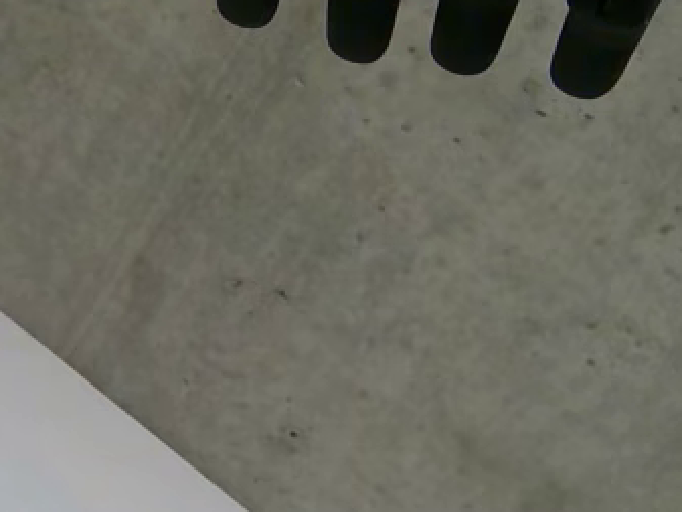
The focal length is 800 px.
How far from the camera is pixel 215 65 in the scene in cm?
67.9

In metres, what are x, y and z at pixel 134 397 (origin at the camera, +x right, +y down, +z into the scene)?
(-0.183, 0.125, 0.685)

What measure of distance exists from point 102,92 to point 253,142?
14.9cm

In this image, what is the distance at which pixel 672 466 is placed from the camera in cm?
60.9

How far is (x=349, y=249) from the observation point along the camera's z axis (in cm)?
65.5

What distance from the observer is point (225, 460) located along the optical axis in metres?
0.669

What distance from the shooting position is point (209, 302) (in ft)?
2.214

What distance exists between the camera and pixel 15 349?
654 millimetres

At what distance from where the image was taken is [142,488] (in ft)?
1.873

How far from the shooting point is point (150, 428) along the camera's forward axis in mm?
681

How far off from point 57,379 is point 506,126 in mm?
415

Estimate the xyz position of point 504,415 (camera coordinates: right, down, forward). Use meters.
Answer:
(0.125, 0.124, 0.631)

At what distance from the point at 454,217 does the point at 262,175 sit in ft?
0.520

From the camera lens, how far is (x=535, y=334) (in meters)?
0.628

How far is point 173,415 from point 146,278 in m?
0.123

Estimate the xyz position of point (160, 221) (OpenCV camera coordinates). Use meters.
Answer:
(-0.156, -0.030, 0.685)

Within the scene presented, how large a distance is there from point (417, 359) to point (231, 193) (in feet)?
0.673

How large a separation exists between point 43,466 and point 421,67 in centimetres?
41.1
